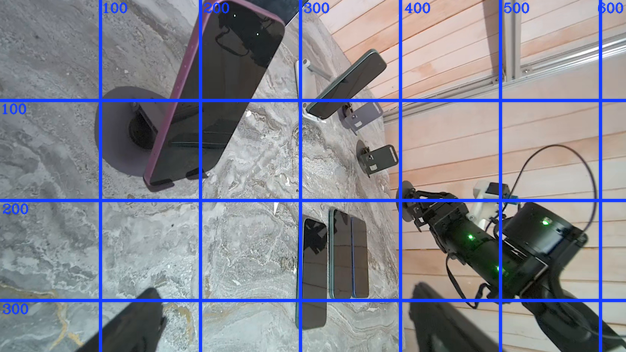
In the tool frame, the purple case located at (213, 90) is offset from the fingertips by 2 inches to the left, 2 inches up and 5 inches forward.
